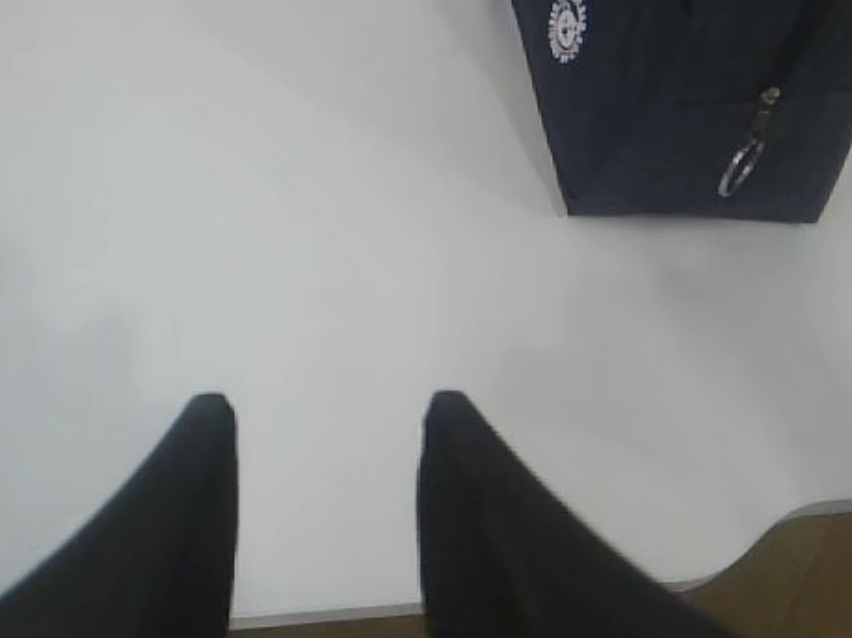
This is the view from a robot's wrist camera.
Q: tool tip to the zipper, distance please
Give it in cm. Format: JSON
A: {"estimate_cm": 26.9}
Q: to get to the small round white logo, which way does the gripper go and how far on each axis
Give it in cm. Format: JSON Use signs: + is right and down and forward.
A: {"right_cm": 11.1, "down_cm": -1.3, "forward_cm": 32.2}
